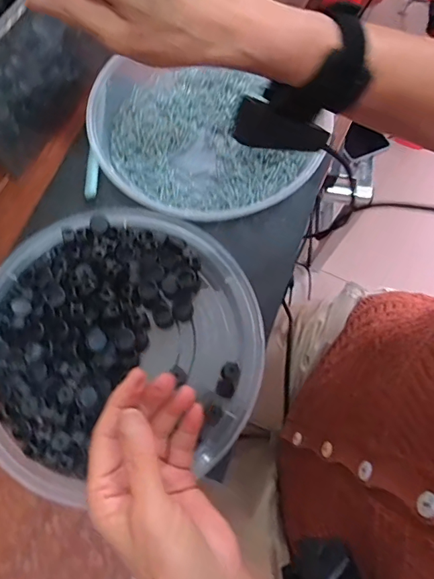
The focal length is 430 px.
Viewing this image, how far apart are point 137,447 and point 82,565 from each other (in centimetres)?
14.7

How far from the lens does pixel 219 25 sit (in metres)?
0.222

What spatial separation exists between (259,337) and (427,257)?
2.134 ft

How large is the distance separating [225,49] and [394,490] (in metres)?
0.258

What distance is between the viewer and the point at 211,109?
1.446 ft

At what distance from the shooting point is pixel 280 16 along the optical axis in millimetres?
236

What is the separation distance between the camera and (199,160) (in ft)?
1.383

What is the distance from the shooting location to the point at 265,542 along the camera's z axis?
1.489 feet

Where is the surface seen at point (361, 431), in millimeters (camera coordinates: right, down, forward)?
(97, 95, 305)

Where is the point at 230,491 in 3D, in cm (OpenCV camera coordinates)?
(1.3, 21.8, 48.3)

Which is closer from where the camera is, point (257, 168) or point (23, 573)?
point (23, 573)

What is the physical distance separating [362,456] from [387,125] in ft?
0.740

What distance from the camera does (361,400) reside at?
1.049ft

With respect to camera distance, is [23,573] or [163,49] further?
[23,573]

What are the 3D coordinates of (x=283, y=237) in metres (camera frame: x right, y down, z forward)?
(0.062, -0.050, 0.417)

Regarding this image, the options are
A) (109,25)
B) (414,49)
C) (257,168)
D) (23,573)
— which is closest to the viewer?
(109,25)

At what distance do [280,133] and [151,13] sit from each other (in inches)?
4.96

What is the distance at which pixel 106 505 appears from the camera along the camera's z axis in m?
0.241

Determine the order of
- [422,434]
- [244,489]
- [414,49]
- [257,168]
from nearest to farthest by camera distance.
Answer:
[422,434]
[414,49]
[257,168]
[244,489]

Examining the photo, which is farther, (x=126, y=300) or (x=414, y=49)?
(x=126, y=300)

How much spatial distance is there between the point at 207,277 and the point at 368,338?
144 mm

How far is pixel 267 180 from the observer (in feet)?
1.342

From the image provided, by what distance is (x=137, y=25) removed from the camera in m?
0.214
